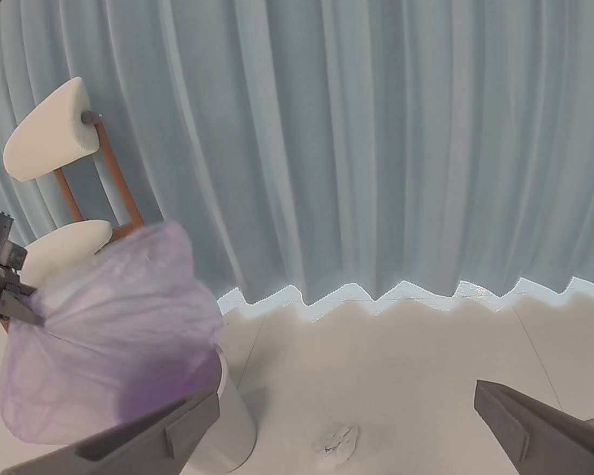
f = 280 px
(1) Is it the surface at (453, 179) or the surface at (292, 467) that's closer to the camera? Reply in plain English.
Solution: The surface at (292, 467) is closer to the camera.
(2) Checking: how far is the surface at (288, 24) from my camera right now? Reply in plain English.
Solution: 52.1 centimetres or so.
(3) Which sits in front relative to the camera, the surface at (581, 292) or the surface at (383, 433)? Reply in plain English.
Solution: Pretty sure it's the surface at (383, 433).
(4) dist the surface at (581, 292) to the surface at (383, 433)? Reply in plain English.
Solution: Around 84.4 centimetres.
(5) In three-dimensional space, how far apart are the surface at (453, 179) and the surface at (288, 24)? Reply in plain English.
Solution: Estimated: 50.6 centimetres.
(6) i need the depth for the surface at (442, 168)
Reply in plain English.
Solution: Close to 60.1 centimetres.
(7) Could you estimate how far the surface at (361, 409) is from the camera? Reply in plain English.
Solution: Its depth is about 54.8 centimetres.
